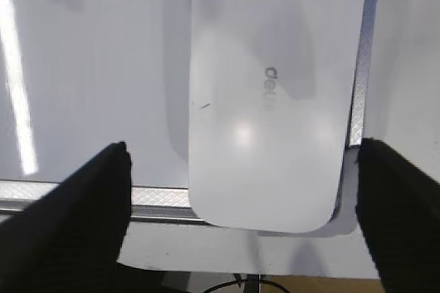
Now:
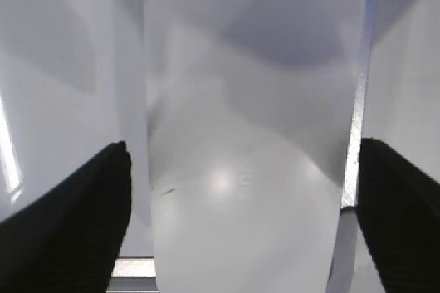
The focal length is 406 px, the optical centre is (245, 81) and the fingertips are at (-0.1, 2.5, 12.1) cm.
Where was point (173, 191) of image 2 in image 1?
[208, 106]
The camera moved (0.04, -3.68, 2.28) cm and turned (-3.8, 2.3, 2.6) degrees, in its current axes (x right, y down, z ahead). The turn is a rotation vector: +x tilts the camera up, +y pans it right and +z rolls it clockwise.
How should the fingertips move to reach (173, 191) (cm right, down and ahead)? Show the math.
Same point in image 1: (208, 106)
Lens distortion: small
Corrected for the turn = (208, 106) rotated by (3.8, -2.3, -2.6) degrees = (192, 81)
Disparity in y = 81 - 191 = -110 px
Pixels from centre = 81 - 81 = 0 px
Depth = (focal length · move down - pixels from centre · move ahead) / disparity = (406 · (-3.68) - 0 · 2.28) / (-110) = (-1494.08 - 0) / (-110) = -1494.08 / (-110) = 13.6 cm
Right of the camera = (x - centre x) · depth / focal length = (173 - 245) · 13.6 / 406 = -2.4 cm
Down from the camera = (y - centre y) · depth / focal length = (191 - 81) · 13.6 / 406 = 3.7 cm
From the fingertips = (right, down, depth) - fingertips = (-2.4, 3.7, 13.6) - (-0.1, 2.5, 12.1) = (-2.3, 1.2, 1.5) cm
Would the fingertips close on that exact spot? maybe
